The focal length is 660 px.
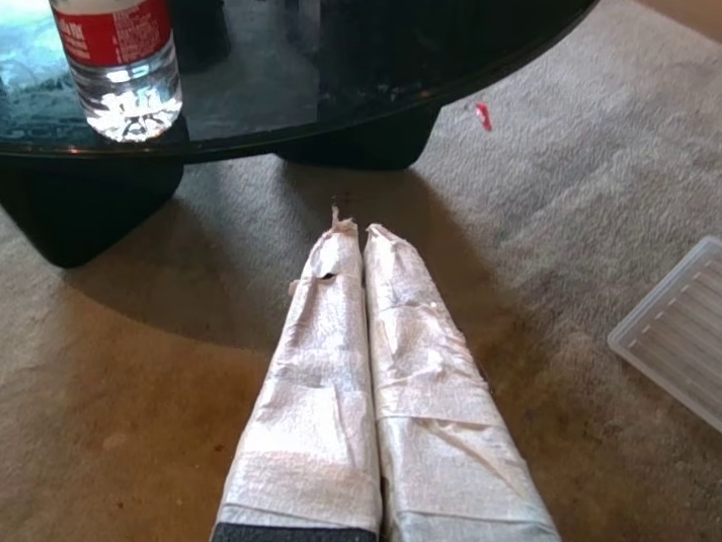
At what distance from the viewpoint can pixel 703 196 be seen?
105.7 centimetres

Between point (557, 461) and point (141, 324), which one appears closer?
point (557, 461)

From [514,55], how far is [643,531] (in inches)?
21.22

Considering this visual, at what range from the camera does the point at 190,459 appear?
2.409ft

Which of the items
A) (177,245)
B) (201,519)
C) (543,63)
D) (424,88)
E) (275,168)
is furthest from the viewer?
(543,63)

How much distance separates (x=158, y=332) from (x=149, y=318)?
0.03 meters

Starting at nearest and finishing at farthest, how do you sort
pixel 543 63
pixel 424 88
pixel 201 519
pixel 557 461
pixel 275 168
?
pixel 424 88, pixel 201 519, pixel 557 461, pixel 275 168, pixel 543 63

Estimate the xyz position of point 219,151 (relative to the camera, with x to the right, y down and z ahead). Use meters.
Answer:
(-0.094, -0.078, 0.423)

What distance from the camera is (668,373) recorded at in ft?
2.82

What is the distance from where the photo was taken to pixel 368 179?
102.3cm

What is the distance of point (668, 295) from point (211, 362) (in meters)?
0.62

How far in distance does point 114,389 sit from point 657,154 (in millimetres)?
910

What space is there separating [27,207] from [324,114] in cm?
46.9

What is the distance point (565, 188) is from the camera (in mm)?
1043

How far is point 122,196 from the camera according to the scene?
0.86 m

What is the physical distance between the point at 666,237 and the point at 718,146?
24.9cm

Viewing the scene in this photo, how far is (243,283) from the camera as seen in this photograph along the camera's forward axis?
0.89 metres

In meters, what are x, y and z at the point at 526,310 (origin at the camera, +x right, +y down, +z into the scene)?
(0.217, 0.054, 0.900)

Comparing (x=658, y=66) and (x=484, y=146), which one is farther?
(x=658, y=66)

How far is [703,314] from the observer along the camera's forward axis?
0.92m

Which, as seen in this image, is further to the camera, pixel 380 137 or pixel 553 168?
pixel 553 168

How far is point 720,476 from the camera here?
78.4 centimetres

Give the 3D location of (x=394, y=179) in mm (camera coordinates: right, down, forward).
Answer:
(48, -140, 1027)
